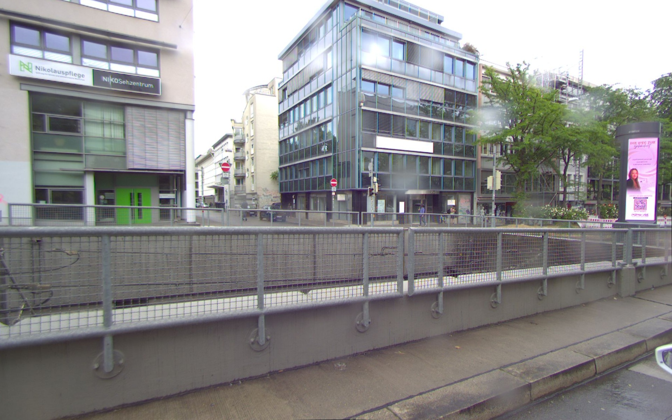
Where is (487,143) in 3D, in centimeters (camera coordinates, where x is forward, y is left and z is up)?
(3618, -1557, 695)

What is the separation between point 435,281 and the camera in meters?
15.0

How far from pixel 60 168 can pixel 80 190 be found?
1.37m

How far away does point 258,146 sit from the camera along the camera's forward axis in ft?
174

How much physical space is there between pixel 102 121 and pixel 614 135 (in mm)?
25255

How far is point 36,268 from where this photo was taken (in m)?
8.25

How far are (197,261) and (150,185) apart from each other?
13.9 metres

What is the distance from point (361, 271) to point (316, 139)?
22300mm

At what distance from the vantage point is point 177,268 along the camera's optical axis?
9.71 metres

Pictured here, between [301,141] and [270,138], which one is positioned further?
[270,138]

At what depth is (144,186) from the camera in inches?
832

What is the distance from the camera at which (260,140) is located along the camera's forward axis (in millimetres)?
53148

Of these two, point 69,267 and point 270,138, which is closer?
point 69,267

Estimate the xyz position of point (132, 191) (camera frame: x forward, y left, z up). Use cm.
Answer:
(2084, 1245, 124)

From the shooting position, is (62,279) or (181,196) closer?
(62,279)

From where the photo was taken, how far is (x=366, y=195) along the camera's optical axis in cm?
2873

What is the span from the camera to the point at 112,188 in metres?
20.2

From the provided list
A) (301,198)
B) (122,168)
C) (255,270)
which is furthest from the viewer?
(301,198)

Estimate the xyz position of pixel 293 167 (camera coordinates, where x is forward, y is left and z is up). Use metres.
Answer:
(43.82, 5.70, 5.54)

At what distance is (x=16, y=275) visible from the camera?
8.01 metres

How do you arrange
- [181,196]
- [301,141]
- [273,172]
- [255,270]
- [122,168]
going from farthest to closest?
[273,172] → [301,141] → [181,196] → [122,168] → [255,270]

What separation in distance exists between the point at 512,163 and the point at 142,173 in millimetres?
29314

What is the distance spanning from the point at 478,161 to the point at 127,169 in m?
31.0
